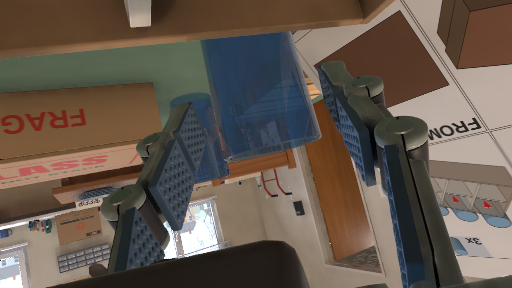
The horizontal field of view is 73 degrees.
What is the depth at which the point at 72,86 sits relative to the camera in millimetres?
309

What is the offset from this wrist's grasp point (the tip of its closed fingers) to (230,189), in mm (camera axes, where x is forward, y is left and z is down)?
(5043, 388, 701)

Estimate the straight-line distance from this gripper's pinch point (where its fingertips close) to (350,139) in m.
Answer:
0.053

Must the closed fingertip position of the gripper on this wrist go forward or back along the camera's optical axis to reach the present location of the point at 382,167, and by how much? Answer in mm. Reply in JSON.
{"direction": "back", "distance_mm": 57}

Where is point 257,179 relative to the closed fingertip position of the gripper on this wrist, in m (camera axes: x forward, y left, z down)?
(4.868, -0.020, 0.532)

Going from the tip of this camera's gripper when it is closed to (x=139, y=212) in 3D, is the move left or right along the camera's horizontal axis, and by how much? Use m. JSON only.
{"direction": "left", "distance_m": 0.043}

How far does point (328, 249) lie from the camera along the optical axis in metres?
4.151

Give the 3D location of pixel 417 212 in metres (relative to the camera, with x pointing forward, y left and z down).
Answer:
(0.080, -0.038, 0.016)

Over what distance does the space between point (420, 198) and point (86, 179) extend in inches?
68.67

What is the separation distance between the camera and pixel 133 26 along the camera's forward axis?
0.280ft

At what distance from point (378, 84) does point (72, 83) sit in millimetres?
268

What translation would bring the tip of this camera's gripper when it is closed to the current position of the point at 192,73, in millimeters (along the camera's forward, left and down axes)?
(177, 66, -59)

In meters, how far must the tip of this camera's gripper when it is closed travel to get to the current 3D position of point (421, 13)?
0.136

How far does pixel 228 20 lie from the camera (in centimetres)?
9.9

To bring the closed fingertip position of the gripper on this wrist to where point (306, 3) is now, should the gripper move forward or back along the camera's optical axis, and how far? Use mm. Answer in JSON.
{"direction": "back", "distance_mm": 64}

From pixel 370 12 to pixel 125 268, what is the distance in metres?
0.106

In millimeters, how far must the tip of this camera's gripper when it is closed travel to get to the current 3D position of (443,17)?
139

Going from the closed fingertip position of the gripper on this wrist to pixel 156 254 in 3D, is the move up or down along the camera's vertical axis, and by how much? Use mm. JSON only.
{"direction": "down", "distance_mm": 51}

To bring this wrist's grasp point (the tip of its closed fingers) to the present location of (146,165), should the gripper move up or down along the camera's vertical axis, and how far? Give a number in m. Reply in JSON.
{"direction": "down", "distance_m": 0.021}

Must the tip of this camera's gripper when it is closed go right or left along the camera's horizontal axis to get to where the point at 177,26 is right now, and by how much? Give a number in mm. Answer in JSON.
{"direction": "left", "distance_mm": 23}
